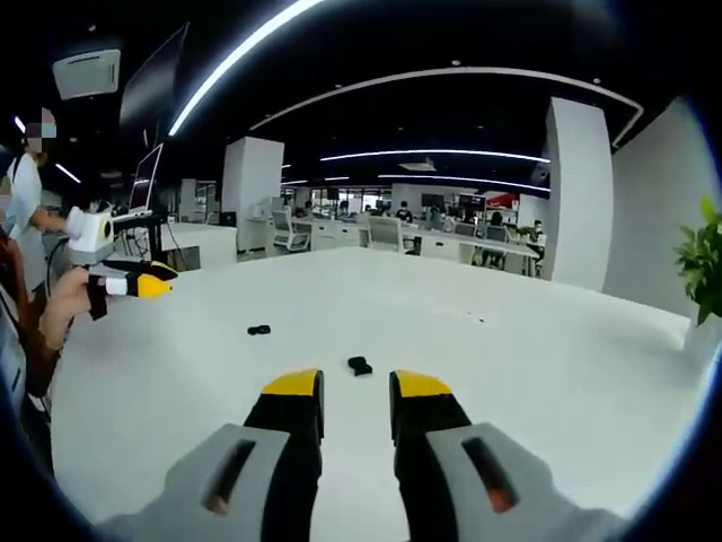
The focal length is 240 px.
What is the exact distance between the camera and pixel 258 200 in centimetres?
409.4

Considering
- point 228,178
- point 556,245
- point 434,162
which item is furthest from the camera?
point 434,162

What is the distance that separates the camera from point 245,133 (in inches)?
151.89

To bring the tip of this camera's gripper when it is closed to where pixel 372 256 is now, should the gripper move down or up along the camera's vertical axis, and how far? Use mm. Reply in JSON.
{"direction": "up", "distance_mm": 103}

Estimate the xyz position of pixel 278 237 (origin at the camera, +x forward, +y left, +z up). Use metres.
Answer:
(3.527, 1.308, 0.484)

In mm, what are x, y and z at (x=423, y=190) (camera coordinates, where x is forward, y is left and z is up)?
(4770, -1325, 1680)

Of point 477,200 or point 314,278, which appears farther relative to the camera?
point 477,200

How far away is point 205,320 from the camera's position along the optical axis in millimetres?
324

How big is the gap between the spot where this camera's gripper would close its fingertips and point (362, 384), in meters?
0.125

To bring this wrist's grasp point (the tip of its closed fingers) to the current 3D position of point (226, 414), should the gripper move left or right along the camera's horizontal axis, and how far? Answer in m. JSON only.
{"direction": "left", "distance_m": 0.134}

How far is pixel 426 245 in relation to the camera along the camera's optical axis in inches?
95.58

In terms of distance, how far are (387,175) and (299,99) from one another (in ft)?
8.381

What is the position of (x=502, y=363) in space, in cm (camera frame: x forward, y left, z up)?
(26.5, -19.3, -12.9)

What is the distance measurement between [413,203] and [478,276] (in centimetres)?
440.8

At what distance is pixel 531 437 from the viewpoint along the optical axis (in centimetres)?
13.4

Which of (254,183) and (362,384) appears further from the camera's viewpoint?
(254,183)

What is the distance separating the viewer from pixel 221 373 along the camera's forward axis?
0.213 metres

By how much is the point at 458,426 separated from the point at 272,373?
0.225 m

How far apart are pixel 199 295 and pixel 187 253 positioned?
1785mm

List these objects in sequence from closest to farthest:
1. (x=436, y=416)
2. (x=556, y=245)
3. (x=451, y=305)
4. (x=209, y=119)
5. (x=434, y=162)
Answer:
(x=436, y=416) < (x=451, y=305) < (x=556, y=245) < (x=209, y=119) < (x=434, y=162)

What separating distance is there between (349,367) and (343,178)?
5.272 m

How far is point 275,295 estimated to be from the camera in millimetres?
471

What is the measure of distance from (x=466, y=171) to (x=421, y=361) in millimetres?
5160

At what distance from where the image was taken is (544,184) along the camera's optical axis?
11.839 feet

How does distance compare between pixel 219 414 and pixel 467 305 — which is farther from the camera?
pixel 467 305

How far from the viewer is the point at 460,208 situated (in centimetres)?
436.9

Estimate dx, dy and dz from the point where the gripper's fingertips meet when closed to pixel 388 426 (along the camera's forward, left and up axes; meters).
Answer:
(0.047, -0.012, -0.084)
